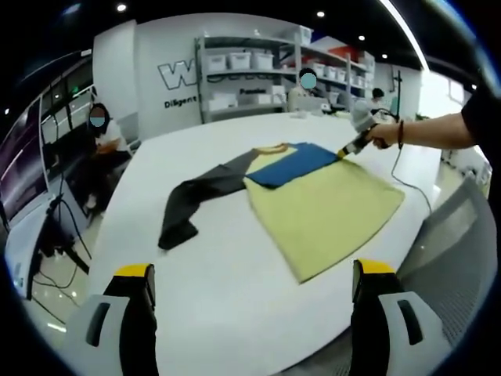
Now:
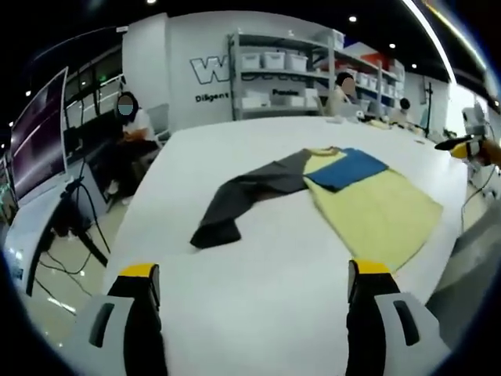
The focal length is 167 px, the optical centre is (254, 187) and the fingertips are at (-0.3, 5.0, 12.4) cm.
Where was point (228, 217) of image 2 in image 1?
[182, 218]
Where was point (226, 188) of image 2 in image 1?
[176, 192]
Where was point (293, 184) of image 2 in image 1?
[232, 185]
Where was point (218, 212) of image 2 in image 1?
[173, 215]
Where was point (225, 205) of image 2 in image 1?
[177, 208]
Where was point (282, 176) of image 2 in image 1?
[224, 178]
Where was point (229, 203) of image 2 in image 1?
[180, 206]
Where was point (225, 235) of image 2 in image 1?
[188, 232]
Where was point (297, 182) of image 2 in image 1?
[236, 183]
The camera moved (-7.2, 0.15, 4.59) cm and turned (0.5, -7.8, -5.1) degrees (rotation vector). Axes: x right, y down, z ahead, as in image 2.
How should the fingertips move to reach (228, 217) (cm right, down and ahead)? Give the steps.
Match in image 1: (182, 218)
Lens distortion: too large to triangulate
Depth ~ 27.0 cm
Right of the camera = (x - centre x) * depth / focal length = (228 - 254) * 27.0 / 167 = -4.2 cm
Down from the camera = (y - centre y) * depth / focal length = (217 - 187) * 27.0 / 167 = 4.9 cm
Offset = (right, down, depth) - fingertips = (-4.2, 4.9, 27.0) - (-0.3, 5.0, 12.4) = (-3.9, -0.1, 14.6) cm
Would closing now pinch that exact spot? no
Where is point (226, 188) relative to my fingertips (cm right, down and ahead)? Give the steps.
Match in image 1: (176, 192)
Lens distortion: too large to triangulate
Depth ~ 32.8 cm
Right of the camera = (x - centre x) * depth / focal length = (226 - 254) * 32.8 / 167 = -5.5 cm
Down from the camera = (y - centre y) * depth / focal length = (188 - 187) * 32.8 / 167 = 0.2 cm
Offset = (right, down, depth) - fingertips = (-5.5, 0.2, 32.8) - (-0.3, 5.0, 12.4) = (-5.2, -4.8, 20.4) cm
Would closing now pinch that exact spot? no
